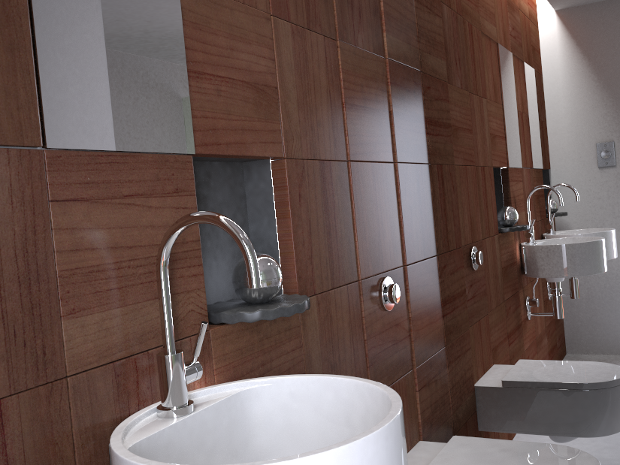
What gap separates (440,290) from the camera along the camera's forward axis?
7.53 feet

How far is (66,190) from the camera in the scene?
3.15 ft

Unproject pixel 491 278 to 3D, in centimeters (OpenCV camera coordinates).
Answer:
(61, 15, 220)

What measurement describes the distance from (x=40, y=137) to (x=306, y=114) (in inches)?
29.8

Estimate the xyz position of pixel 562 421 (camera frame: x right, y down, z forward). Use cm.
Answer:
(81, 61, 213)

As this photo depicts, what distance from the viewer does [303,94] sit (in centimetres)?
157

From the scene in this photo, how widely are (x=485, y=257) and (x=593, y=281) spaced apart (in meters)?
0.34

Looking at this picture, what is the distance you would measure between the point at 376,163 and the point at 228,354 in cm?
84

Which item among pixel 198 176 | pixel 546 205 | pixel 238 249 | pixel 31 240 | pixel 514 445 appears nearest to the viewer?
pixel 31 240

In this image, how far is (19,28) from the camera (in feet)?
2.98

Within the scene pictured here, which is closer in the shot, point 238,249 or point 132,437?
point 132,437

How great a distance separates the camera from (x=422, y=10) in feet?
7.38

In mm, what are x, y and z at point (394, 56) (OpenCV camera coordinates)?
(265, -550, 2064)

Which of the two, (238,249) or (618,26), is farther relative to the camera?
(618,26)

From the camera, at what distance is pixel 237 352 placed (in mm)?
1284

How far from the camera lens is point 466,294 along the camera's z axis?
2.25 metres

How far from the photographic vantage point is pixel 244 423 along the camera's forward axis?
1.15 meters

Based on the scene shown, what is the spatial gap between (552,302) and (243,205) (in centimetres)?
114

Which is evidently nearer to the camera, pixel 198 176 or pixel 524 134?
pixel 198 176

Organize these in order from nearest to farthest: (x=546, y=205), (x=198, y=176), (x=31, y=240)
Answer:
(x=31, y=240), (x=198, y=176), (x=546, y=205)

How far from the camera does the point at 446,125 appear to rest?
2238mm

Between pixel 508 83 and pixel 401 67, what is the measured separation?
1.16 feet

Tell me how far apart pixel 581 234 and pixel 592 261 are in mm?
90
